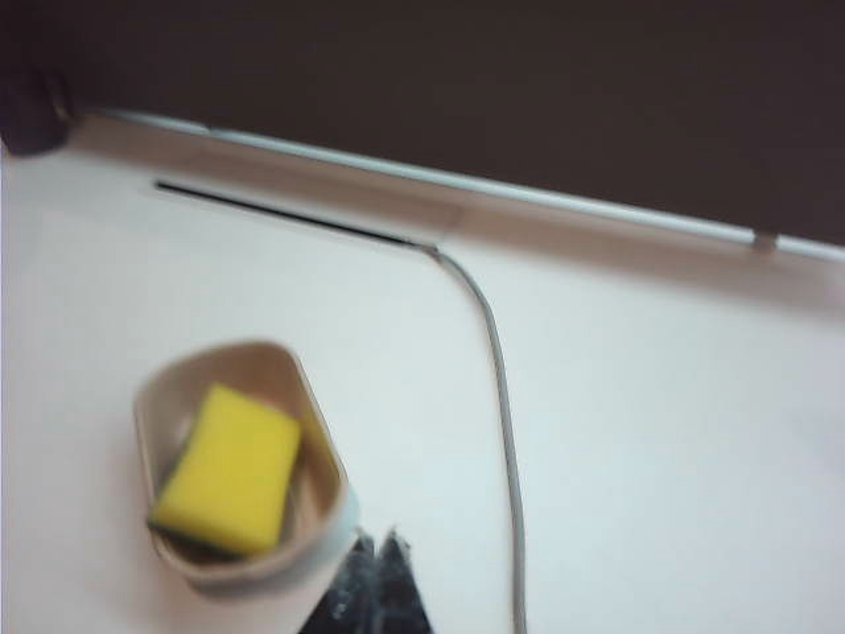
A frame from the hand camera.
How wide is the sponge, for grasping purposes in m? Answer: 0.07 m
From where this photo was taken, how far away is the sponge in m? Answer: 0.35 m
